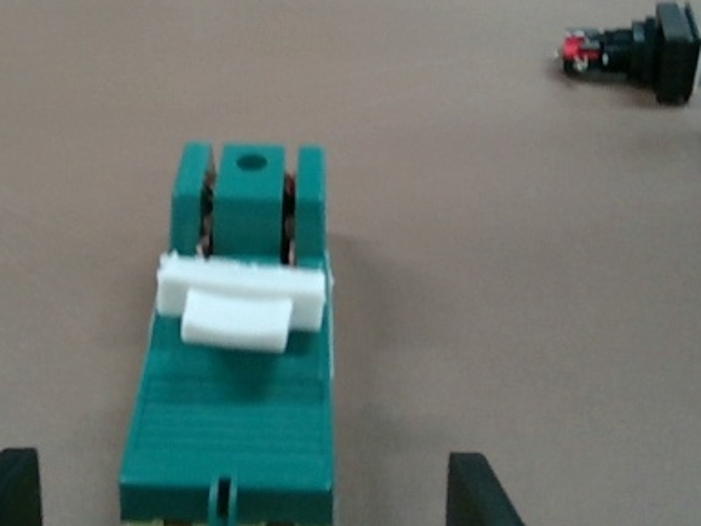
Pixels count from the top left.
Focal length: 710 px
From the viewpoint of this photo, the point at (627, 343) is 0.22 meters away.
From the camera's viewpoint, the closer of the load switch near (237, 381) and the point at (246, 177) is the load switch near (237, 381).
The estimated depth of the point at (559, 261) from the camera is 0.25 meters.
The point at (237, 181) lies at roughly 0.19 meters from the camera.
A string stretched from the point at (432, 503) to the load switch near (237, 381) would measure 0.06 meters.
Along the camera's viewing axis, the point at (432, 503) is 0.17 meters out.
The estimated depth of the point at (669, 252) from the camera is 0.25 meters.
The picture puts the point at (678, 44) at a depth of 0.33 meters.
